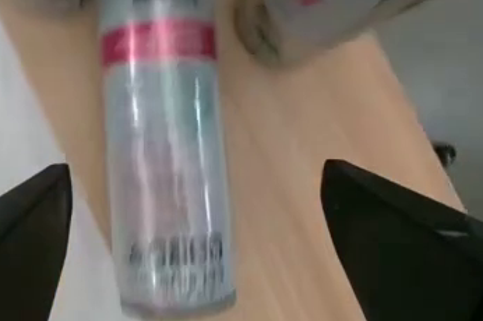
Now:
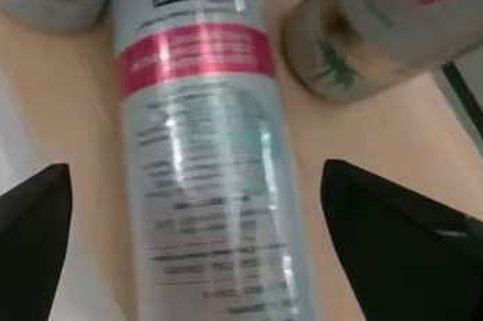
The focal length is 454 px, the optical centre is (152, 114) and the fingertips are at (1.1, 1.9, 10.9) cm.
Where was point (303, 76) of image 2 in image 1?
[250, 45]
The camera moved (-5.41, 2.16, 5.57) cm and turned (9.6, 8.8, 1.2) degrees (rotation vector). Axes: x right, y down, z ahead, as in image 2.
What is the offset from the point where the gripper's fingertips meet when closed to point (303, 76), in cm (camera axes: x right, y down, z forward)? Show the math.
Match in image 1: (250, 45)
Lens distortion: small
Corrected for the turn = (250, 45) rotated by (-9.6, -8.8, -1.2) degrees = (177, 121)
Parallax in x = 177 - 303 = -126 px
Pixels from centre = 177 - 152 = 25 px
Depth = (focal length * move right - pixels from centre * move ahead) / parallax = (454 * (-5.41) - 25 * 5.57) / (-126) = (-2456.14 - 139.25) / (-126) = -2595.39 / (-126) = 20.6 cm
Right of the camera = (x - centre x) * depth / focal length = (303 - 152) * 20.6 / 454 = 6.9 cm
Down from the camera = (y - centre y) * depth / focal length = (76 - 114) * 20.6 / 454 = -1.7 cm
From the fingertips = (right, down, depth) - fingertips = (6.9, -1.7, 20.6) - (1.1, 1.9, 10.9) = (5.8, -3.6, 9.7) cm
Between the fingers? no
